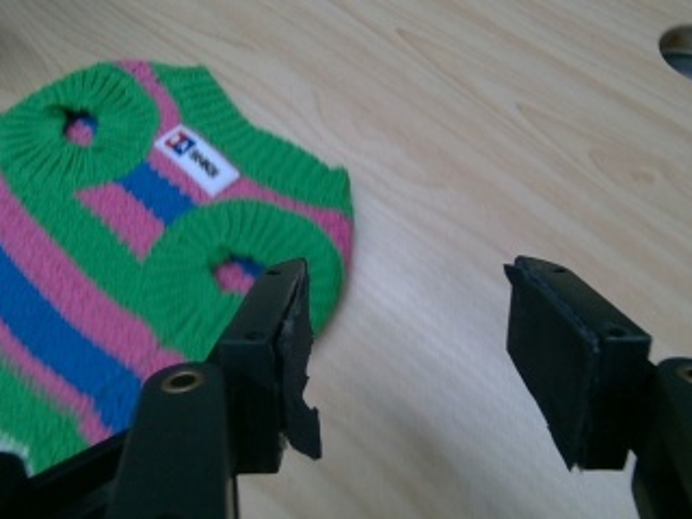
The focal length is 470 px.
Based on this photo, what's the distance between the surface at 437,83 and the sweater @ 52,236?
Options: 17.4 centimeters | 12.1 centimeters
17.4 centimeters
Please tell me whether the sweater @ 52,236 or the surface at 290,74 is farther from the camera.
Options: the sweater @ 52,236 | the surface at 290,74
the surface at 290,74
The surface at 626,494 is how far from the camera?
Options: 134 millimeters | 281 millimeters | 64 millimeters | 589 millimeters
134 millimeters
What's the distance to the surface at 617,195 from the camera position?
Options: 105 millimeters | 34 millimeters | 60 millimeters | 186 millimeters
186 millimeters
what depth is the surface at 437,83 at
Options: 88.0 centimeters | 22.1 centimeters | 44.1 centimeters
22.1 centimeters
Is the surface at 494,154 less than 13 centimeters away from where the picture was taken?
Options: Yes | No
No
